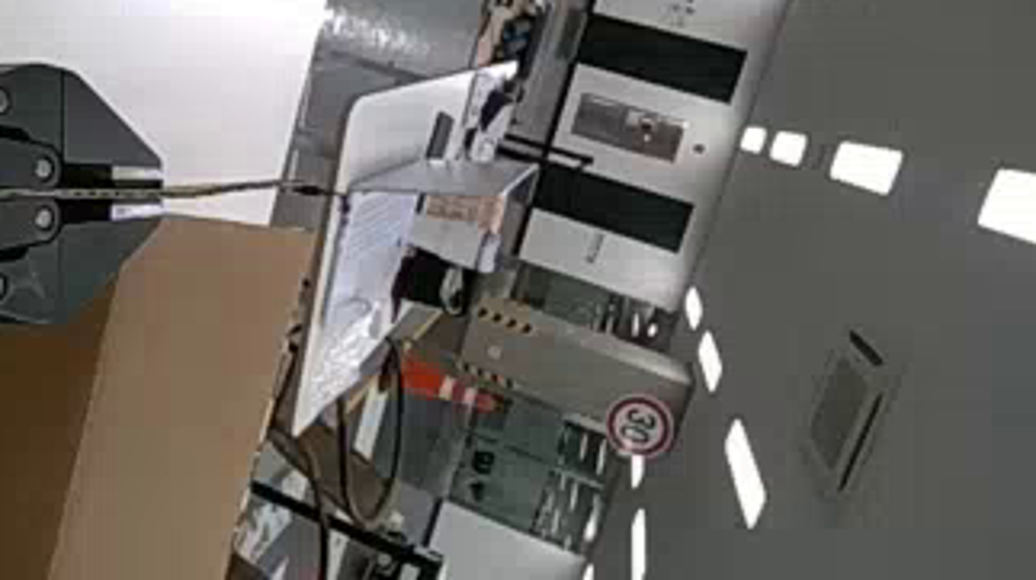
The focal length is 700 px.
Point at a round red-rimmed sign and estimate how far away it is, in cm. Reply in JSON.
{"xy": [639, 421], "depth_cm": 477.3}
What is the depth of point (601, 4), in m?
10.460
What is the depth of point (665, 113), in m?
10.337
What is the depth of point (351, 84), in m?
2.801
